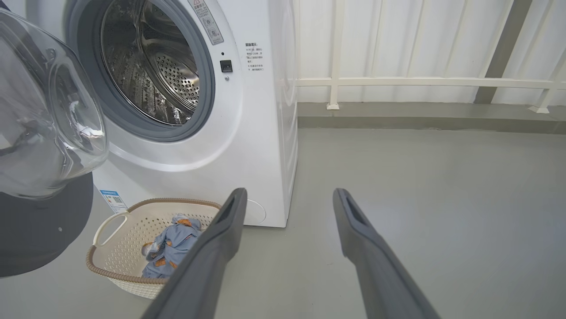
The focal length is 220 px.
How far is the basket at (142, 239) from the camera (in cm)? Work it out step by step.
Real size ≈ 22.5 cm
Opposite edges: (112, 281), (174, 198)
Size in the image = √((174 - 112)² + (281 - 198)²) = 104 px
Depth = focal length × real size / size in the image = 220 × 22.5 / 104 = 47.6 cm
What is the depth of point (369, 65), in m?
1.13
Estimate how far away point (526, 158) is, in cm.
83.6
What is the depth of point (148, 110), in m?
0.60
